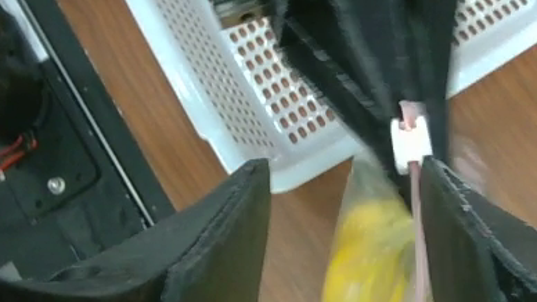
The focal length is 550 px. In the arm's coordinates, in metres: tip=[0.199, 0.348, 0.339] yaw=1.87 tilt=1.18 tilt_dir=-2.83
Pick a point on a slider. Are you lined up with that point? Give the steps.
Slider: pixel (408, 140)
Going straight down, the gripper lands at: (361, 239)
Gap right in the picture ~ 0.019 m
Gap up in the picture ~ 0.012 m
Picture right, in the arm's axes = (cos(yaw), sin(yaw)) = (cos(1.87), sin(1.87)) = (-0.295, 0.956)
Picture up, in the arm's axes = (-sin(yaw), cos(yaw)) = (-0.956, -0.295)
Move = gap right * picture right + gap up * picture up = 0.019 * (-0.295, 0.956) + 0.012 * (-0.956, -0.295) = (-0.017, 0.015) m
Target = tip + move = (0.199, 0.348) + (-0.017, 0.015) = (0.182, 0.363) m
Distance to move = sqrt((-0.017)**2 + 0.015**2) = 0.023 m
Lined up (within 0.02 m)? 0.023 >= 0.02, so no
